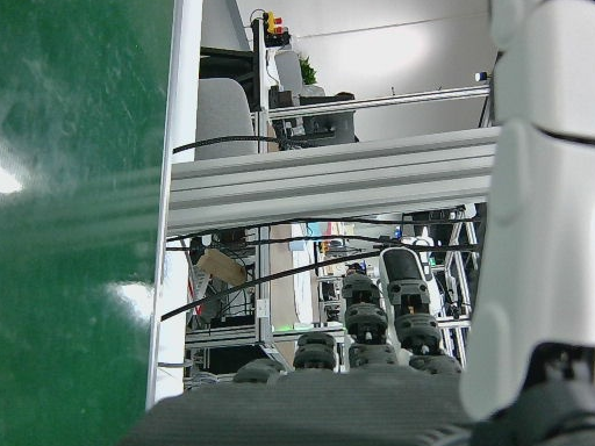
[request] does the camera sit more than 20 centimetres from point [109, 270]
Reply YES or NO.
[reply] YES
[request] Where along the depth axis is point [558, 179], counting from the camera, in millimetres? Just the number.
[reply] 67
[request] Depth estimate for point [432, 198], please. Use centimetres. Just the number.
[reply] 46.6
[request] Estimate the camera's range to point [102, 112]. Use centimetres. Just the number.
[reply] 26.7
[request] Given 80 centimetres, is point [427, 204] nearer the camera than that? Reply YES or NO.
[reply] YES
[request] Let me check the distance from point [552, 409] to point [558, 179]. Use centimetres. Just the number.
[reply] 2.8
